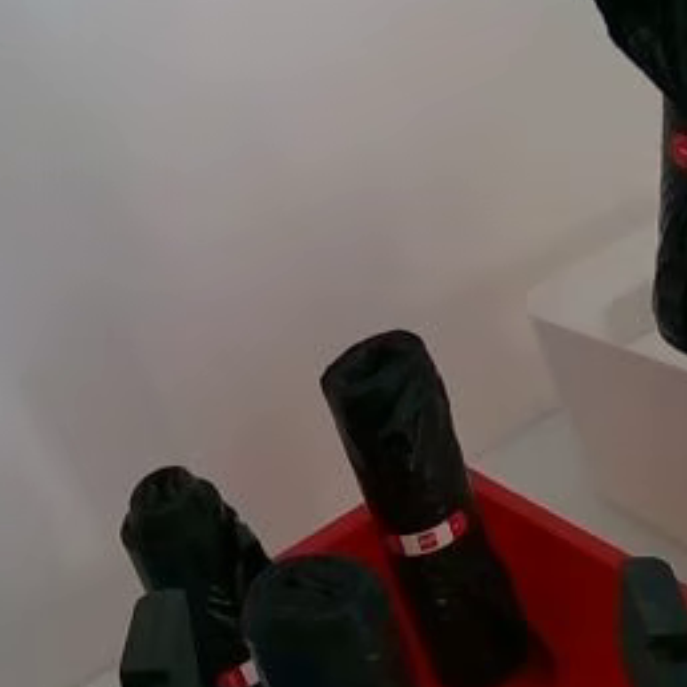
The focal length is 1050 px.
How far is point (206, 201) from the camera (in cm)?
52.2
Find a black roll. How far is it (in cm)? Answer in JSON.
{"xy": [384, 387], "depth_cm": 39.3}
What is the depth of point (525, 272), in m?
0.624
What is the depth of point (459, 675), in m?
0.438
